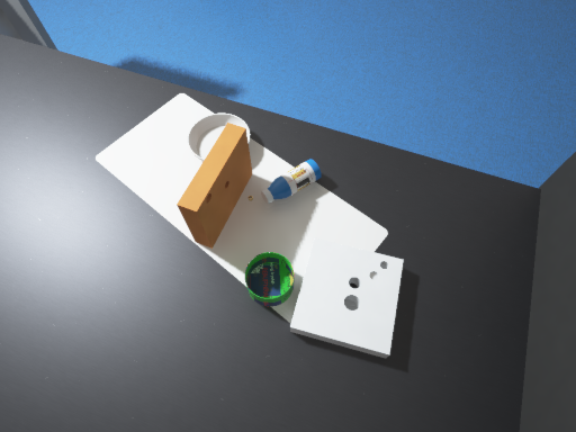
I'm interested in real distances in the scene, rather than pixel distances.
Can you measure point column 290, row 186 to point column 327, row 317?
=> Approx. 280 millimetres.
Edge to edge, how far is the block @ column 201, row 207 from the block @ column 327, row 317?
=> Approx. 188 millimetres.
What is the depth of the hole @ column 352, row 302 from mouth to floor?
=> Approx. 32 millimetres.
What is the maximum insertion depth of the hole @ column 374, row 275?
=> Approx. 7 millimetres.
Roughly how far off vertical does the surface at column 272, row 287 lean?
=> Approx. 90 deg.
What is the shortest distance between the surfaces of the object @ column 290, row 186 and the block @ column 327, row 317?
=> Approx. 115 millimetres.
